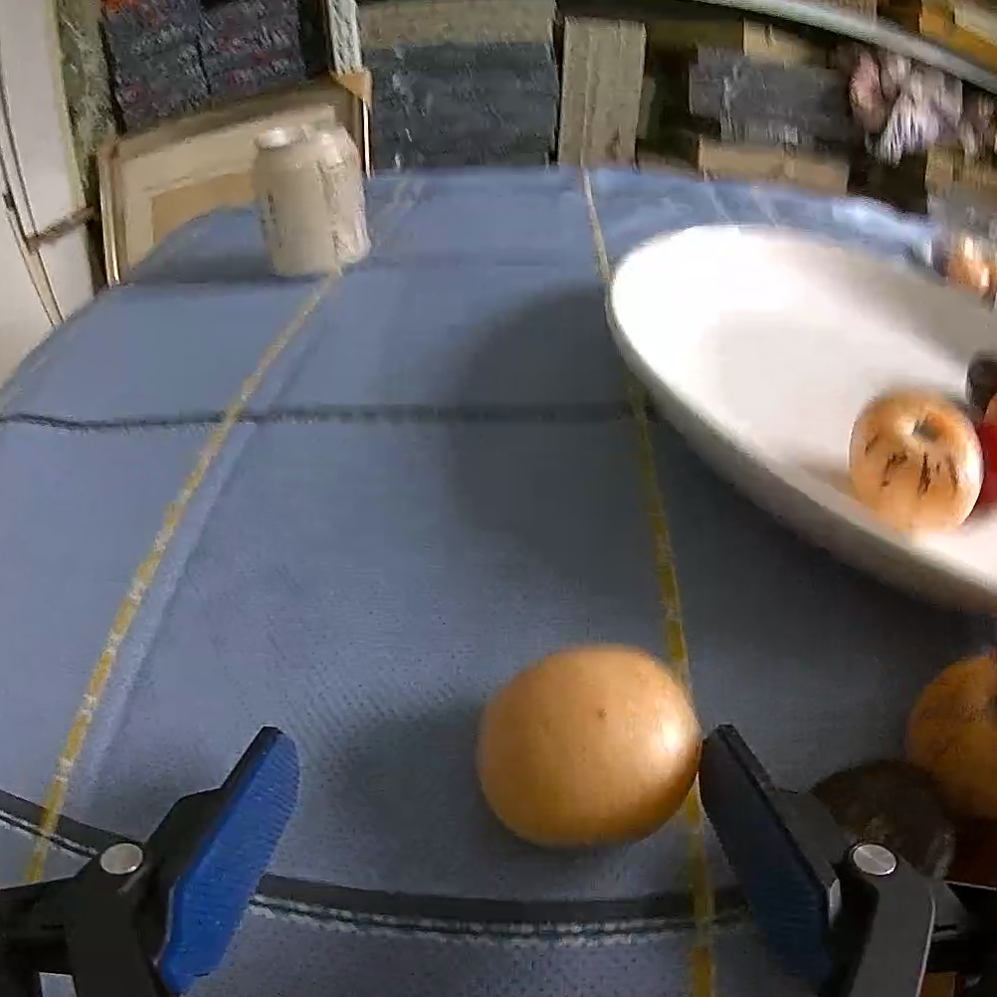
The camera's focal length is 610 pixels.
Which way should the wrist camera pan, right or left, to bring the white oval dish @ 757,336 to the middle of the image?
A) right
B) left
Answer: A
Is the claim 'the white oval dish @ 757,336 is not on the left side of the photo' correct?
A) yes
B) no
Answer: A
